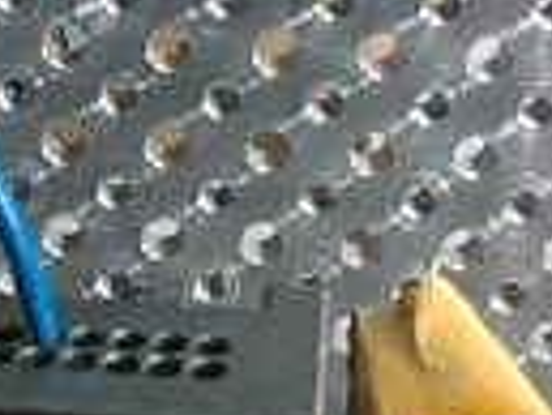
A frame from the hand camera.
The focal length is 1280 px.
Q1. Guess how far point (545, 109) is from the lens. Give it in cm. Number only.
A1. 25.6

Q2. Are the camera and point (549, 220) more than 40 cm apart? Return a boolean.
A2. False

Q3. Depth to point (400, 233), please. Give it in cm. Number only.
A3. 26.4

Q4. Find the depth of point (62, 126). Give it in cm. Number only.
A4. 25.4

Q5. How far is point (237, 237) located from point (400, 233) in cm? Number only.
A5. 3.3

